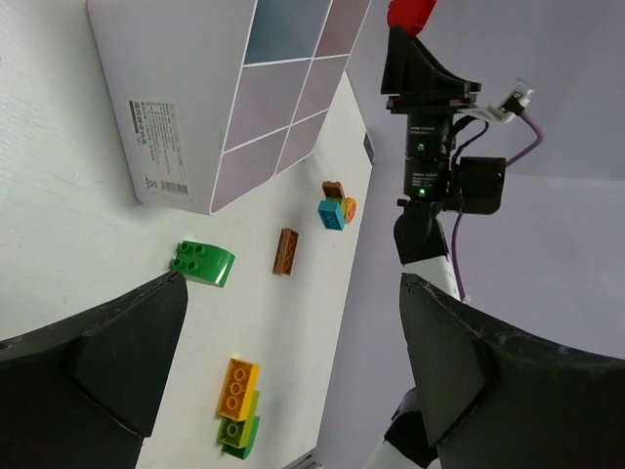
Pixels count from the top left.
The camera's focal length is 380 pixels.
<question>how much distance between gripper fingers and the green lego at column 202, row 263</question>
<answer>206 millimetres</answer>
<question>How far from the tips of my gripper is the brown lego at column 285, row 256?</question>
<answer>387 millimetres</answer>
<question>Side of the green brick at column 235, row 434 with respect to the end effector: left or right?</question>
<answer>Left</answer>
